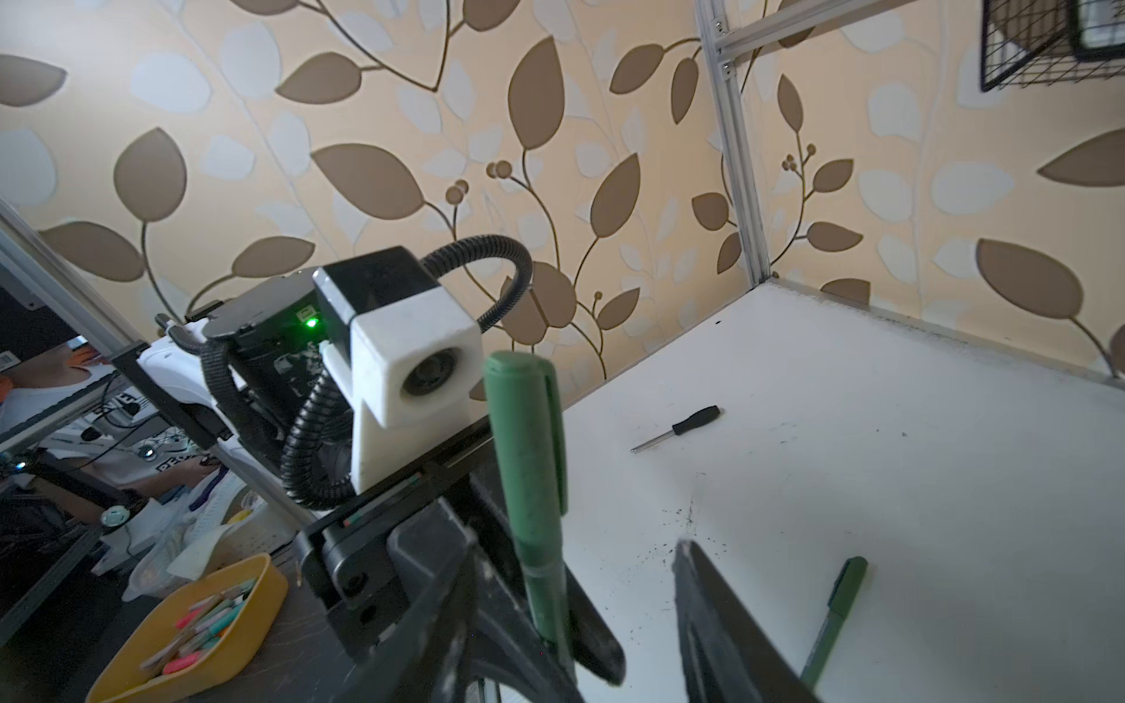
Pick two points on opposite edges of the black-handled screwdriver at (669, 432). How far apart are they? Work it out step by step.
Physical span ≈ 14.6 cm
Opposite edges: (630, 450), (719, 410)
Span in the image = √((719 − 630)² + (450 − 410)²) = 98 px
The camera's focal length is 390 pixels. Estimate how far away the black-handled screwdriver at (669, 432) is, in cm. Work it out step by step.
Distance from the camera = focal length × physical span / span in the image = 390 × 14.6 / 98 = 58.1 cm
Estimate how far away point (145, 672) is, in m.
0.598
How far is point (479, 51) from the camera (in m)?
0.594
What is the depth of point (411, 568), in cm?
13.3
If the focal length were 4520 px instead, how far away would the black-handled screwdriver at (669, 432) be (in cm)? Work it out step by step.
Distance from the camera = focal length × physical span / span in the image = 4520 × 14.6 / 98 = 673.4 cm
